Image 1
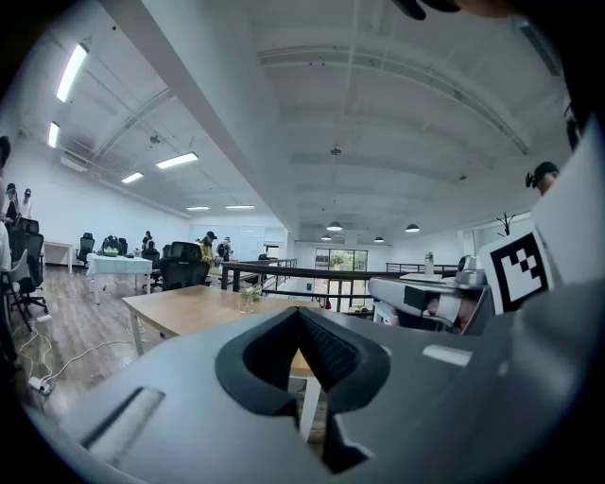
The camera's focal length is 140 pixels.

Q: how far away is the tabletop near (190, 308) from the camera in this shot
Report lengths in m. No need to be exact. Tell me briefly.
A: Approximately 0.7 metres.
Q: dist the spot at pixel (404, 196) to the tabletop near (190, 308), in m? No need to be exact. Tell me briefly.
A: approx 6.8 metres
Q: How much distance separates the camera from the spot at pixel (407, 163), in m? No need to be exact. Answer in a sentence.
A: Its depth is about 3.2 metres.
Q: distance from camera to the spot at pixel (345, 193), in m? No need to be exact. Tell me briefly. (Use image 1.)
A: Depth: 5.3 metres.
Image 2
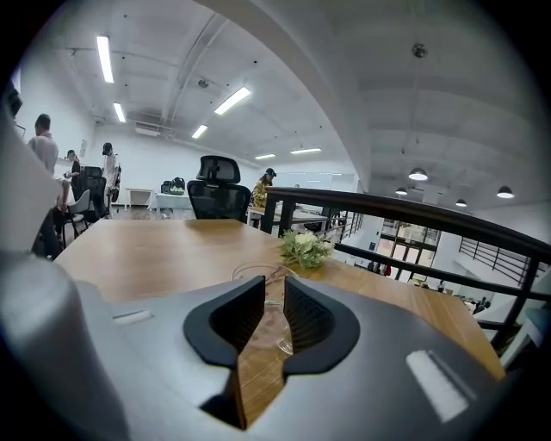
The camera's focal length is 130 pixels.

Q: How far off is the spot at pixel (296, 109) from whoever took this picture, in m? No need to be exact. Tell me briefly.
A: 3.3 metres or so.
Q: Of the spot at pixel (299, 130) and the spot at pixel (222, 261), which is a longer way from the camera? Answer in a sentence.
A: The spot at pixel (299, 130), it's more distant.
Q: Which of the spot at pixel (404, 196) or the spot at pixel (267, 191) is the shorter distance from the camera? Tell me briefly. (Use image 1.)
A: Should be the spot at pixel (267, 191).
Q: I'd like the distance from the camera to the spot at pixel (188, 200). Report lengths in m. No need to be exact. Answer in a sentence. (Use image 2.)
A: Its depth is about 2.5 metres.
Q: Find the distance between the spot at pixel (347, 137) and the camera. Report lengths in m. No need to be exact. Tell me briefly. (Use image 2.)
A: Approximately 1.9 metres.
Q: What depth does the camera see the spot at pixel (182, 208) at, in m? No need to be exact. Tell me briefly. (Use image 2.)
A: Roughly 2.5 metres.
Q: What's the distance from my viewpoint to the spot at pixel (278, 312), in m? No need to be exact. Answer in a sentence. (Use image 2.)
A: I'd say 0.2 metres.
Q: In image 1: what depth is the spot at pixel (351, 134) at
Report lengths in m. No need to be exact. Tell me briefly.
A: Around 2.6 metres.
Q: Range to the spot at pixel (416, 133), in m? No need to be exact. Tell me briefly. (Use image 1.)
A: Roughly 2.2 metres.
